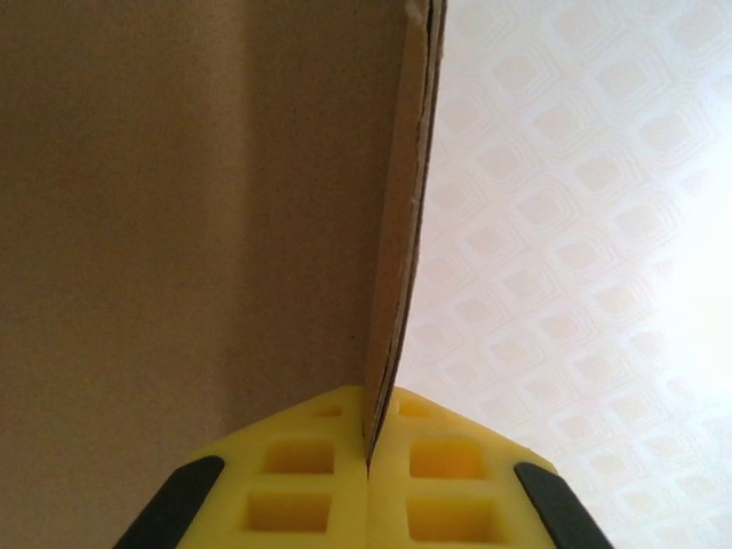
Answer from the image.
So how far is the patterned white wall located at <572, 229> from the upright cardboard panel located at <172, 229>, in meters? 0.308
The patterned white wall located at <572, 229> vs the upright cardboard panel located at <172, 229>, which is nearer the lens? upright cardboard panel
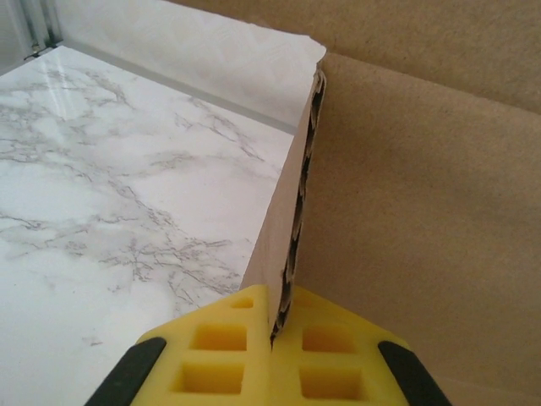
So how far is the spot at <214, 69> from the spot at <120, 337>, in meters? 0.320
The spot at <200, 146> vs the spot at <58, 330>, which is nearer the lens? spot at <58, 330>
